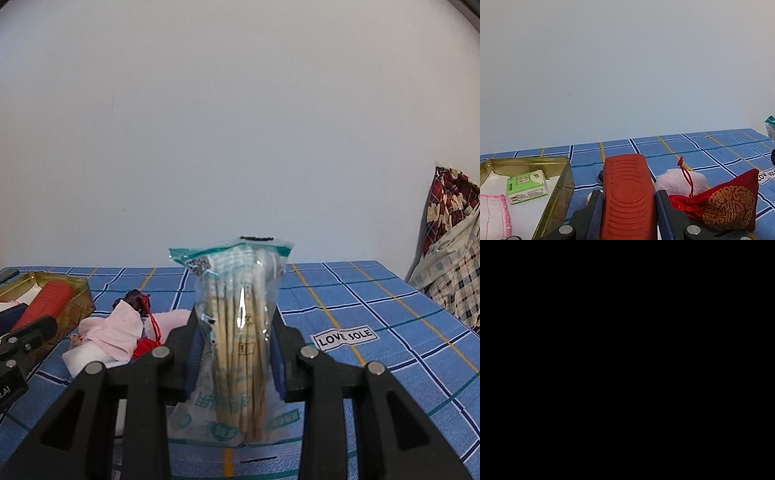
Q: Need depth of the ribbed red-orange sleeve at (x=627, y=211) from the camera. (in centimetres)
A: 10.0
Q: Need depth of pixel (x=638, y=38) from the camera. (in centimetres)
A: 43.8
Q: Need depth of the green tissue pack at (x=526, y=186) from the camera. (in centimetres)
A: 23.0
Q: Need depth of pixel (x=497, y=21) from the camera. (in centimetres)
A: 33.8
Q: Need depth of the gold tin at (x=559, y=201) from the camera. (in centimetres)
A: 19.7
